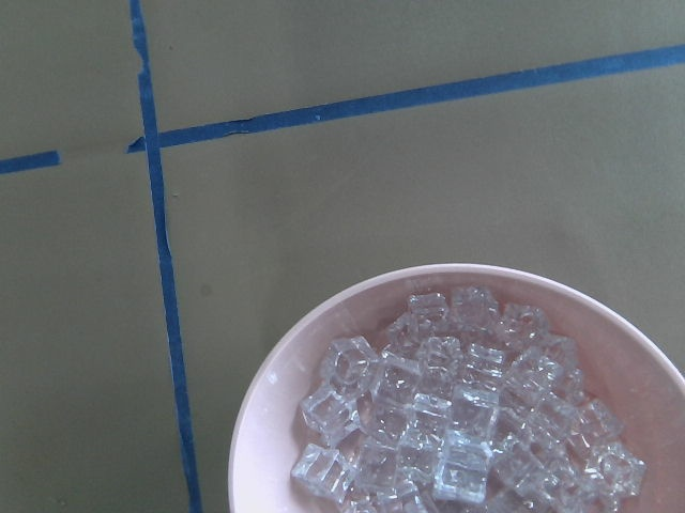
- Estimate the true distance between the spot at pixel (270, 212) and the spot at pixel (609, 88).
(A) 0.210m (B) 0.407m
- (A)
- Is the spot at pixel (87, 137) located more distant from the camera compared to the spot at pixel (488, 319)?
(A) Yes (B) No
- (A)
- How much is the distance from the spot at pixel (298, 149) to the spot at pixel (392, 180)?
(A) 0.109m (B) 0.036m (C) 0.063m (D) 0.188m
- (C)
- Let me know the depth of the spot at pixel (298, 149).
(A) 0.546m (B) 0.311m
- (B)
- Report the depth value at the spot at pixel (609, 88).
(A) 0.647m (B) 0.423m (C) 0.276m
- (C)
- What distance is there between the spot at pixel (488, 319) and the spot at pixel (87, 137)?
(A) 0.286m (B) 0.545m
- (A)
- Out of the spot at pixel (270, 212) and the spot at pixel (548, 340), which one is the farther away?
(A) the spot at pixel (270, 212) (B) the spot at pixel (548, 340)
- (A)
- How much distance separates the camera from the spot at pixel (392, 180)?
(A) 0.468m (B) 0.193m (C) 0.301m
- (C)
